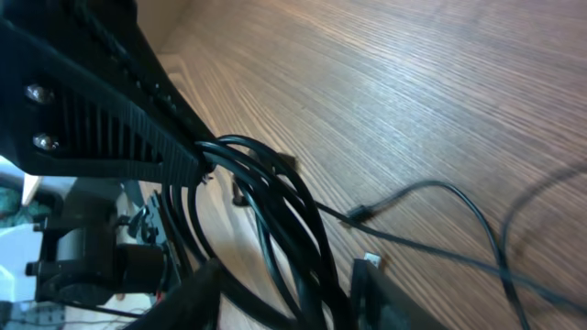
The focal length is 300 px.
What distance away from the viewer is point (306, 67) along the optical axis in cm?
38.0

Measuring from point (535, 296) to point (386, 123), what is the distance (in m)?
0.170

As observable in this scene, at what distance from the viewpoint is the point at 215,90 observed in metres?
0.510

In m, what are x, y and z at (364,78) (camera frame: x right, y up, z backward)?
(0.079, 0.092, -0.317)

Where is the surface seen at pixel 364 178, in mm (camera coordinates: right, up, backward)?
(71, -13, -284)

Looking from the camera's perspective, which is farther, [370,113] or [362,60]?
[362,60]

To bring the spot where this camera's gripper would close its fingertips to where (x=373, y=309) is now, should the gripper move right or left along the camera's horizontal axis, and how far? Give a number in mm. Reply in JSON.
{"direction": "right", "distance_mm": 21}

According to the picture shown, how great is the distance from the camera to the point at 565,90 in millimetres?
205

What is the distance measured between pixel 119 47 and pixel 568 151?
0.865 ft

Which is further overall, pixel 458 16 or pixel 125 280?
pixel 125 280

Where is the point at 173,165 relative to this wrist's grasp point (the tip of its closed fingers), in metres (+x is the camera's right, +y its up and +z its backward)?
(-0.044, 0.034, -0.017)

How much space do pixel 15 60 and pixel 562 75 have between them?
0.999ft

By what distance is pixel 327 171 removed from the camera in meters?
0.312

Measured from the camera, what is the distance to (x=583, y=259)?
0.176 metres

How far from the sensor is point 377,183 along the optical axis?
27.4 cm

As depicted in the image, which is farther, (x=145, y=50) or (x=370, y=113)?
(x=370, y=113)

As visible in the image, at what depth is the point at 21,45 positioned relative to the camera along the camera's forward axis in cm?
9.2

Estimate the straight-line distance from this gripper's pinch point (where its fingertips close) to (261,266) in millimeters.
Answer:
253

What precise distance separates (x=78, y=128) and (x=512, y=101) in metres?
0.275

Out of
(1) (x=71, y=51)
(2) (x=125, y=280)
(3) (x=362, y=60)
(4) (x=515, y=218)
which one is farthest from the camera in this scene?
(2) (x=125, y=280)

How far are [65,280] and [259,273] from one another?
189 millimetres

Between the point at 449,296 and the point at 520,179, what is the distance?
0.318 ft

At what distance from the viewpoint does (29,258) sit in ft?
0.923

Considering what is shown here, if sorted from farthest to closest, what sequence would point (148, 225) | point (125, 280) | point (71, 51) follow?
1. point (148, 225)
2. point (125, 280)
3. point (71, 51)

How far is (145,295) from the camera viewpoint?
1.208ft

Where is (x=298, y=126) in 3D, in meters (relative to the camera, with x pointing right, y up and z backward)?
(0.010, 0.045, -0.359)

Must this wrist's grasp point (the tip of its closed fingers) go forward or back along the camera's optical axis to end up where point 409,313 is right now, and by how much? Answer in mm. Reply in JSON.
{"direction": "back", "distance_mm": 34}
